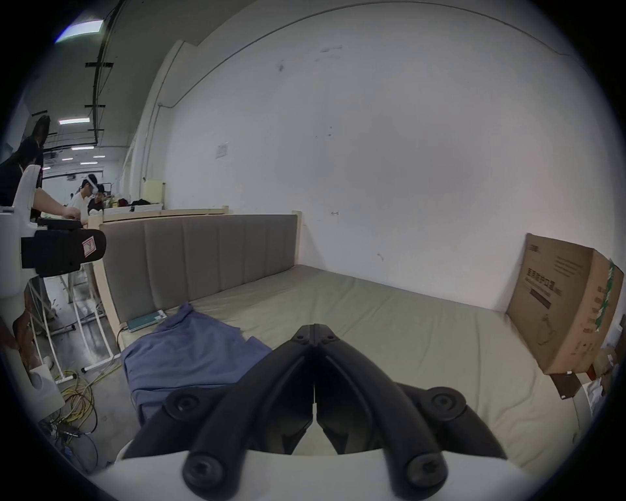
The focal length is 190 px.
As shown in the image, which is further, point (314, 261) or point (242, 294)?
point (314, 261)

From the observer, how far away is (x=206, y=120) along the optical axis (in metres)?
1.822

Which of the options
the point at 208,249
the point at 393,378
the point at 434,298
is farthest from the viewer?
the point at 434,298

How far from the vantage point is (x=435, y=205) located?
0.871 m

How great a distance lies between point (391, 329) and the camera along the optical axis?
24.44 inches

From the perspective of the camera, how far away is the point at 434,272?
3.023ft

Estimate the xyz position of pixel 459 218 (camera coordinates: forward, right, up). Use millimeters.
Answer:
(809, 814, 180)

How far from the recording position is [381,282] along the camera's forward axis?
1.095 m

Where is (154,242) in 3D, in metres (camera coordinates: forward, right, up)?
(0.496, -0.558, 0.030)

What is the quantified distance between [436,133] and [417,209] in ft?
1.605

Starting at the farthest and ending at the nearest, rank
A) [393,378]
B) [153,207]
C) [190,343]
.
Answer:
[153,207], [190,343], [393,378]

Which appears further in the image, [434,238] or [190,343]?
[434,238]

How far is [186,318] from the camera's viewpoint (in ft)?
1.731

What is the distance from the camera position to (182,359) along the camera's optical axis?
14.34 inches

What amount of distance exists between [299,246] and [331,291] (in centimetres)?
52.4

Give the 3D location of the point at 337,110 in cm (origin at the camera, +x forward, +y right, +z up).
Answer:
(104.1, 17.5, 97.5)

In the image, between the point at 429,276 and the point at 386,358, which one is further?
the point at 429,276

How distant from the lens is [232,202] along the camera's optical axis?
5.502 ft

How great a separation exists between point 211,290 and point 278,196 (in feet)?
2.951

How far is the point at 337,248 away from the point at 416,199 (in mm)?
581

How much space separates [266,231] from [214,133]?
68.96 inches

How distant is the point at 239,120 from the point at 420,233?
1.935 metres

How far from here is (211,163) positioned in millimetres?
1811
